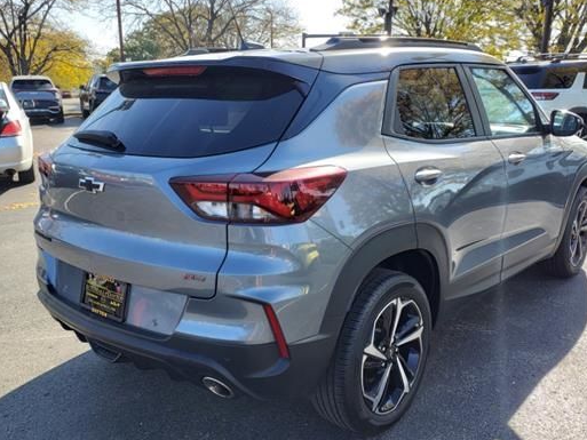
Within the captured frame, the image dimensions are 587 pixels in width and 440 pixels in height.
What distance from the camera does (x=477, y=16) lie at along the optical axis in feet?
73.1

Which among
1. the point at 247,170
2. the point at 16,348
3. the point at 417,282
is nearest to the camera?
the point at 247,170

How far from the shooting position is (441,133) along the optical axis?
2.80 meters

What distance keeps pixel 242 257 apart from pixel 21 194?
701 centimetres

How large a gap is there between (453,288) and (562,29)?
789 inches

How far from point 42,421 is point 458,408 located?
2050 millimetres

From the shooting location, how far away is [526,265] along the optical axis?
145 inches

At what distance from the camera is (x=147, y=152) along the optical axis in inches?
89.8

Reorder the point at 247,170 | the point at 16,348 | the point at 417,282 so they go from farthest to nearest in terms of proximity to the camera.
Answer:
the point at 16,348
the point at 417,282
the point at 247,170

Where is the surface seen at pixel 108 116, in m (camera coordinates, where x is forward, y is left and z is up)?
(2.75, 0.91, 0.51)

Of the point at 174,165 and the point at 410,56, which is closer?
the point at 174,165

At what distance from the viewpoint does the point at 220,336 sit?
200 cm

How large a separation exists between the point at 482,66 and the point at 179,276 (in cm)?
223

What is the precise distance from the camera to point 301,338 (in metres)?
2.06

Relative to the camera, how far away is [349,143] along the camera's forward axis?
7.38 ft

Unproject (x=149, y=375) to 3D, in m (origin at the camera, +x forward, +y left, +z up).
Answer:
(3.11, 0.81, -0.87)

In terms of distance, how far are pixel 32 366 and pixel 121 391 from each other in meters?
0.67

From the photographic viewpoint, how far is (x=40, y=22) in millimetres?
33972

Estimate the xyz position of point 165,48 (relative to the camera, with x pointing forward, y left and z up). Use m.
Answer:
(40.75, 9.25, 12.37)

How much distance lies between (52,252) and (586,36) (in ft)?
69.2

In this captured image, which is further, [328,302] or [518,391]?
[518,391]

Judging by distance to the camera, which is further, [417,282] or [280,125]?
[417,282]

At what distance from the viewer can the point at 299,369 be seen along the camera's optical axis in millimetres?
2094
